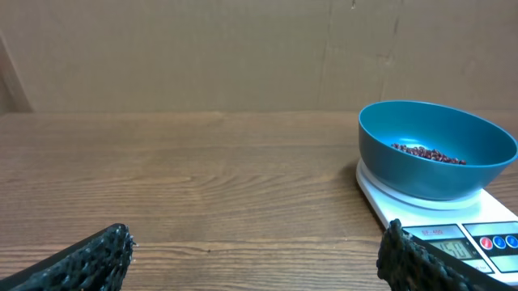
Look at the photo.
1. How far off are the gripper fingertips from the display at 452,246 (millimetres)? A rough figure will do. Number only.
269
2. Determine whether the bowl at 414,124 is within 200 millimetres of the end-effector fingertips.
nope
3. Forward gap along the gripper's pointing direction between gripper tips and the scale at 466,225 (millimetres)? A rough figure will do. Number only.
146
4. how much left or right till im lined up with the scale at 466,225
Report lengths in millimetres. A rough figure will do. Number only. Use signs: + is right.
226
